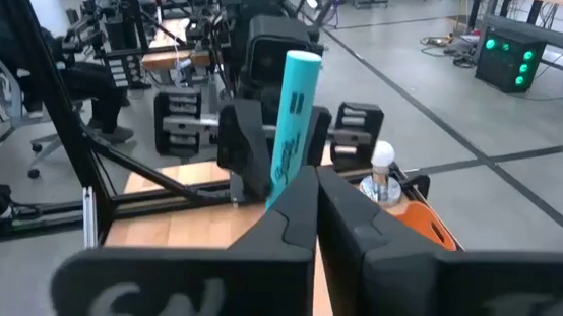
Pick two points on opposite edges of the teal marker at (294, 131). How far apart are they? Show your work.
Actual span ~ 1.6 cm
Opposite edges: (276, 129), (306, 133)
Apparent span = sqrt((306 - 276)**2 + (133 - 129)**2) = 30 px
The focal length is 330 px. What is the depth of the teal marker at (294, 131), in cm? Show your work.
Distance = focal length * actual span / apparent span = 330 * 1.6 / 30 = 17.6 cm
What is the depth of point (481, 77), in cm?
332.7
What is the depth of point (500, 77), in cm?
308.5
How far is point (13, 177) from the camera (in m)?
2.244
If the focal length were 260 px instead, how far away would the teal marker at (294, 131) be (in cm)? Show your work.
Distance = focal length * actual span / apparent span = 260 * 1.6 / 30 = 13.9 cm
